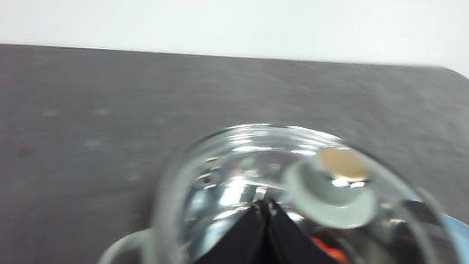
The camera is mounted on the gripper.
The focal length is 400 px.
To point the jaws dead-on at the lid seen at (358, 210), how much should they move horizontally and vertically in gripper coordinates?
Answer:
right by 6.5 cm and down by 7.9 cm
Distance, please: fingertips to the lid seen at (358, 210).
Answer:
approx 16.7 cm
